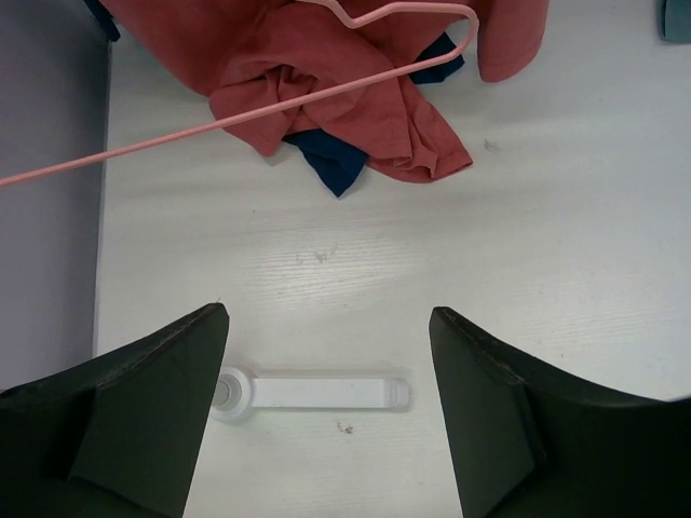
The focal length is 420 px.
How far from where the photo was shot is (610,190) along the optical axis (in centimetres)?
46.5

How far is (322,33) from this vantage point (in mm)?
436

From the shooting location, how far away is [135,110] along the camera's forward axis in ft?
1.831

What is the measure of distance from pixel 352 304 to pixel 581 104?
358 mm

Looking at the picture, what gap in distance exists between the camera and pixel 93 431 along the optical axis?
72 millimetres

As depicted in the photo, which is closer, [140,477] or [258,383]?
[140,477]

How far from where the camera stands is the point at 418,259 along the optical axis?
1.545 ft

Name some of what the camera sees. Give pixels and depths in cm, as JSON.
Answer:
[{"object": "coral-red shirt", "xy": [324, 76], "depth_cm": 43.7}]

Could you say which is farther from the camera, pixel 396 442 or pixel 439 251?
pixel 439 251

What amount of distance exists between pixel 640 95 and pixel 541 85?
0.111 m

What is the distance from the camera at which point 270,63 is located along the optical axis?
456 millimetres

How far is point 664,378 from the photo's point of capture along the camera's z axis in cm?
41.6

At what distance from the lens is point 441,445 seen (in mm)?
426

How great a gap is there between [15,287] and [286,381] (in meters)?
0.293

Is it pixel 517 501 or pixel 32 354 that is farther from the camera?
pixel 32 354

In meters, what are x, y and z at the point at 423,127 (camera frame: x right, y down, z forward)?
(0.095, -0.158, 0.484)

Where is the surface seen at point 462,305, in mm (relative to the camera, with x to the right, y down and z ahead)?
(131, 43, 454)

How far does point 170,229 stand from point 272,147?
0.160 meters
